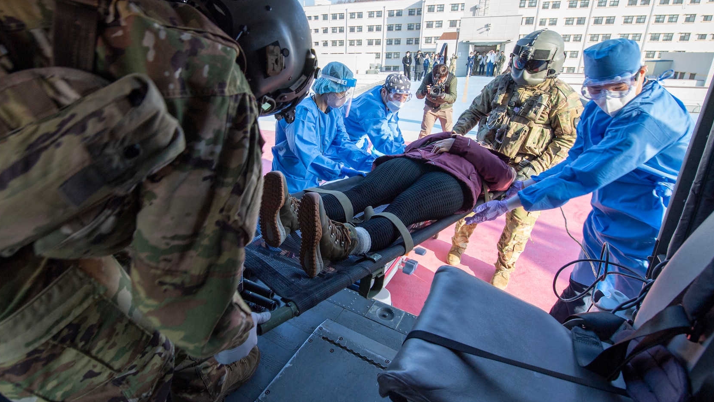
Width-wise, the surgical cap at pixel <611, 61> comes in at 16.8 cm.
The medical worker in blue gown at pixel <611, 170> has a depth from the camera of 155.4 cm.
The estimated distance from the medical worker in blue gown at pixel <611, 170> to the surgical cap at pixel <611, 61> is 44.5 cm.
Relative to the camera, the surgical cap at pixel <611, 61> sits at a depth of 161.9 cm.
